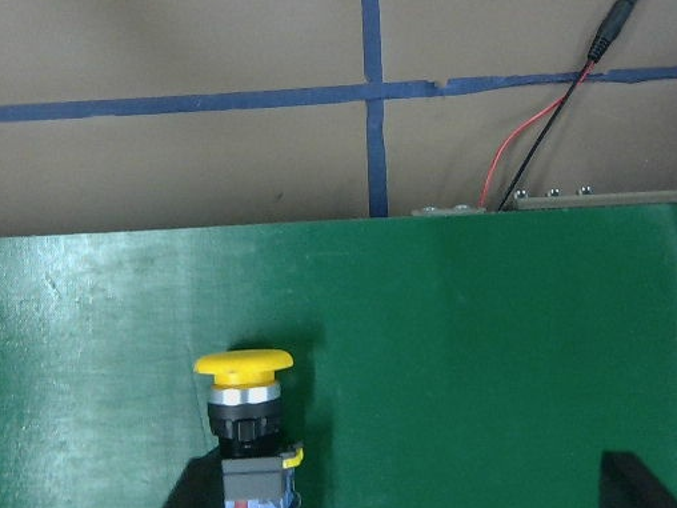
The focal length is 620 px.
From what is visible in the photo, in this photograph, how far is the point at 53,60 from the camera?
368 mm

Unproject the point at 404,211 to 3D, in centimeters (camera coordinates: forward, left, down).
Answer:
(34.3, -3.7, -2.4)

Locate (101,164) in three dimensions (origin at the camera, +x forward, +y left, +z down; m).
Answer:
(0.359, 0.135, -0.051)

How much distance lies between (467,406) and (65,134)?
0.270 metres

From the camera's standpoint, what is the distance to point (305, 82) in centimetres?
35.5

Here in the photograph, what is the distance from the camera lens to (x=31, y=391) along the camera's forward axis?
279 millimetres

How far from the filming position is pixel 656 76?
339 mm

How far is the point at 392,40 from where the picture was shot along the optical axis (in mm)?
353

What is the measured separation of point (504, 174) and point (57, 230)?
0.830ft

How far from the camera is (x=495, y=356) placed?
0.266 metres

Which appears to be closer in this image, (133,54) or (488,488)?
(488,488)

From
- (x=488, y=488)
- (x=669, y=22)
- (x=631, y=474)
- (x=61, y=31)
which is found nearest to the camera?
(x=631, y=474)

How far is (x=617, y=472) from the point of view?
0.437 feet

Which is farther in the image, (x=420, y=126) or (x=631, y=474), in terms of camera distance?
(x=420, y=126)

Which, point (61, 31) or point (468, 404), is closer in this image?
point (468, 404)

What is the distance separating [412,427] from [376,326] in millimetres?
46

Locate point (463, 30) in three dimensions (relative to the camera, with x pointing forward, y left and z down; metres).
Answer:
(0.351, -0.071, -0.128)

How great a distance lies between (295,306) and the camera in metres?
0.274

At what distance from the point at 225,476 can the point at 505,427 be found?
0.117 meters

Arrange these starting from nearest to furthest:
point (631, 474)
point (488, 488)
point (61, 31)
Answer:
1. point (631, 474)
2. point (488, 488)
3. point (61, 31)

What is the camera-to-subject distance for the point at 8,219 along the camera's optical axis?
36.0 cm

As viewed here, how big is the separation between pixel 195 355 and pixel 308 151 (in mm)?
135

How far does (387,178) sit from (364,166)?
0.015 m
